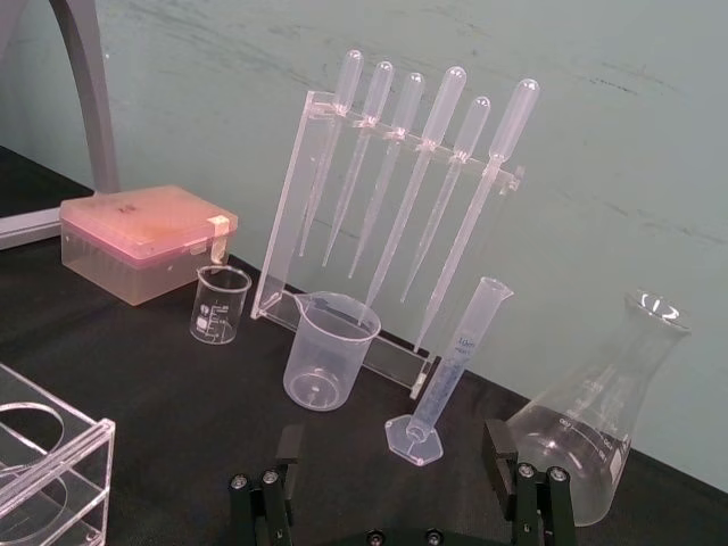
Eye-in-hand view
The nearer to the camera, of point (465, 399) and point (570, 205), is point (465, 399).
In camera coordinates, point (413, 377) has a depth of 37.3 centimetres.
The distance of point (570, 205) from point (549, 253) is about 6.7 centimetres.
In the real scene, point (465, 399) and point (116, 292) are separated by 29.4 centimetres, point to point.
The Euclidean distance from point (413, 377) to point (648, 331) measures 17.8 centimetres.
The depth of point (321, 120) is 32.3 centimetres.
